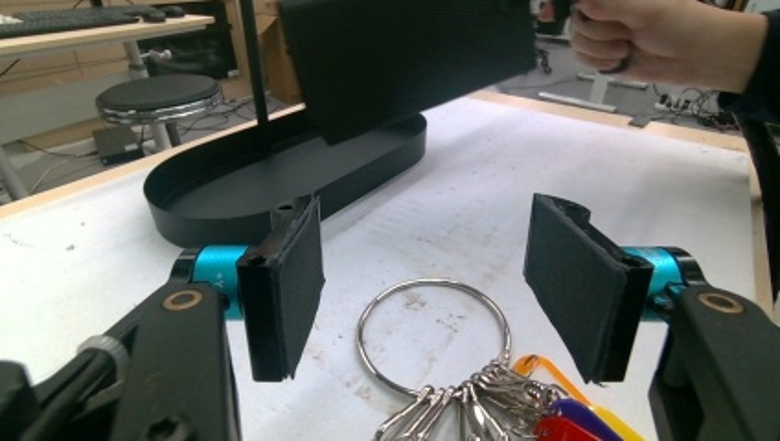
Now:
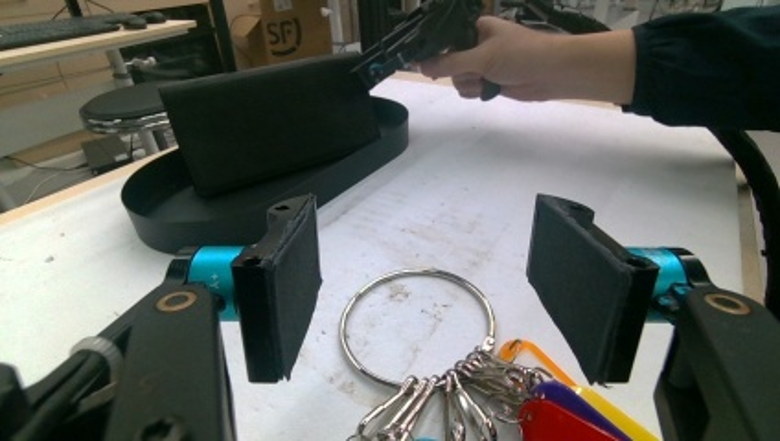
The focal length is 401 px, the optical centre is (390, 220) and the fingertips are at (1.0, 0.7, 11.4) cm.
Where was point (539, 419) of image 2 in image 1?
[554, 435]
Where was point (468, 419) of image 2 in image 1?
[483, 431]
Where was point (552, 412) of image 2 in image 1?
[567, 428]
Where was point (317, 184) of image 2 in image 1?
[334, 188]
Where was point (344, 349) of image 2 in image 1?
[360, 355]
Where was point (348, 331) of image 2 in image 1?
[365, 337]
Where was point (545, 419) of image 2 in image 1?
[559, 435]
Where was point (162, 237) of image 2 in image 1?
[181, 232]
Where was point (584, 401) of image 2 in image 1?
[599, 419]
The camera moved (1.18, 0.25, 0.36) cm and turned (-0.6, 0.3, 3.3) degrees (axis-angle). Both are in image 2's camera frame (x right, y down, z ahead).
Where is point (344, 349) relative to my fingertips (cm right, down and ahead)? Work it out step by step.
In image 1: (360, 355)
Lens distortion: small
With the camera's turn undone = (360, 355) rotated by (0.6, -0.3, -3.3) degrees = (366, 352)
Parallax in x = 366 - 344 = 22 px
Pixels from centre = 366 - 390 = -24 px
Depth = (focal length × move right - pixels from centre × move ahead) / parallax = (401 × 1.18 - (-24) × 0.36) / 22 = (473.18 - (-8.64)) / 22 = 481.82 / 22 = 21.9 cm
Right of the camera = (x - centre x) × depth / focal length = (344 - 390) × 21.9 / 401 = -2.5 cm
Down from the camera = (y - centre y) × depth / focal length = (349 - 220) × 21.9 / 401 = 7.0 cm
From the fingertips = (right, down, depth) - fingertips = (-2.5, 7.0, 21.9) - (1.0, 0.7, 11.4) = (-3.5, 6.3, 10.5) cm
Would the fingertips close on that exact spot? no
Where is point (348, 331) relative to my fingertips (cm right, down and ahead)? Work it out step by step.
In image 1: (365, 337)
Lens distortion: small
With the camera's turn undone = (365, 337) rotated by (0.6, -0.3, -3.3) degrees = (370, 334)
Parallax in x = 370 - 348 = 22 px
Pixels from centre = 370 - 390 = -20 px
Depth = (focal length × move right - pixels from centre × move ahead) / parallax = (401 × 1.18 - (-20) × 0.36) / 22 = (473.18 - (-7.2)) / 22 = 480.38 / 22 = 21.8 cm
Right of the camera = (x - centre x) × depth / focal length = (348 - 390) × 21.8 / 401 = -2.3 cm
Down from the camera = (y - centre y) × depth / focal length = (331 - 220) × 21.8 / 401 = 6.0 cm
From the fingertips = (right, down, depth) - fingertips = (-2.3, 6.0, 21.8) - (1.0, 0.7, 11.4) = (-3.3, 5.3, 10.4) cm
Would the fingertips close on that exact spot? no
